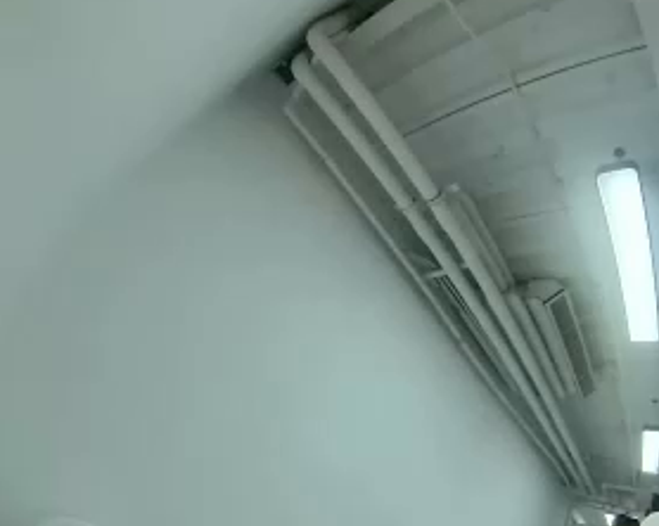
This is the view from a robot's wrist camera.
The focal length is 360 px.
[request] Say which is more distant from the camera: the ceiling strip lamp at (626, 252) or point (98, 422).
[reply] The ceiling strip lamp at (626, 252)
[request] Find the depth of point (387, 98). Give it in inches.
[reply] Around 101.8 in
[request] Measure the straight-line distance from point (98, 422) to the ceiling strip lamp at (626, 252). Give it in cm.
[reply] Around 306.3 cm
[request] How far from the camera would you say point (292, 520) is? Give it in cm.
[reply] Around 187.0 cm
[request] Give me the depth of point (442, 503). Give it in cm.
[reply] Around 271.9 cm
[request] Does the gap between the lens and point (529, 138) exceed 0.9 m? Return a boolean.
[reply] True
